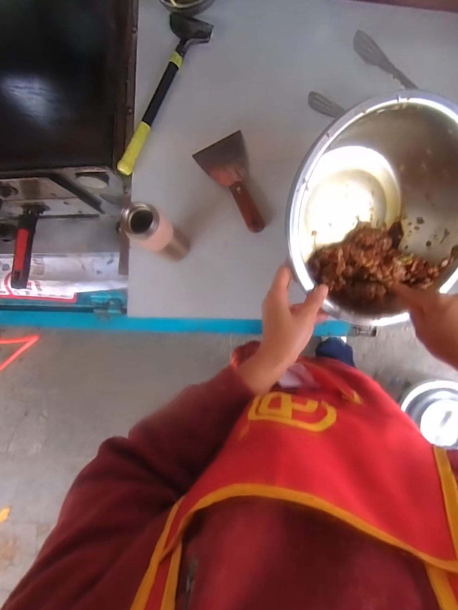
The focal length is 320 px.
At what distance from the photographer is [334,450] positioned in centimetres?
23.7

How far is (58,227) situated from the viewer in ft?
2.685

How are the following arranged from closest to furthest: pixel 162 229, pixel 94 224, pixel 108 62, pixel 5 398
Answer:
pixel 162 229
pixel 108 62
pixel 94 224
pixel 5 398

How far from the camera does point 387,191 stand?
488 mm

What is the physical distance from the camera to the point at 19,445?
1.415 meters

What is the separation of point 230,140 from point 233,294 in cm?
27.3

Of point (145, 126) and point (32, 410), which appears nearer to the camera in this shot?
point (145, 126)

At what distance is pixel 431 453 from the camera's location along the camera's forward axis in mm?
265

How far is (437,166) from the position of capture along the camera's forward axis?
429mm

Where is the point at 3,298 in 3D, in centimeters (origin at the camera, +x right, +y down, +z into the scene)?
(-64.4, -1.8, 90.9)

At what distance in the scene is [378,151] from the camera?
1.520 feet

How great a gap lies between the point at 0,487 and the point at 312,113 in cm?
185.5

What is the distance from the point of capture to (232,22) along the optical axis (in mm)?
562

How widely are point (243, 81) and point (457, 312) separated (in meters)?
0.514

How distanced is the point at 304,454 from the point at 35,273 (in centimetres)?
92.7

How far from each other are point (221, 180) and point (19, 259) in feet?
1.505

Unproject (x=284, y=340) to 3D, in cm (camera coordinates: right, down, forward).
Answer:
(6.1, 3.9, 35.2)

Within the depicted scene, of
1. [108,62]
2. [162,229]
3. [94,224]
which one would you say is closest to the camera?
[162,229]

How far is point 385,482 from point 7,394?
1630 mm

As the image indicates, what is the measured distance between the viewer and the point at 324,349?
111.5 cm

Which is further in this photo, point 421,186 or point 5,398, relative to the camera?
point 5,398

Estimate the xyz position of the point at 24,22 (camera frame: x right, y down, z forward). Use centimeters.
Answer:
(-40.0, -55.3, 62.3)

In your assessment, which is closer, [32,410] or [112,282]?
[112,282]
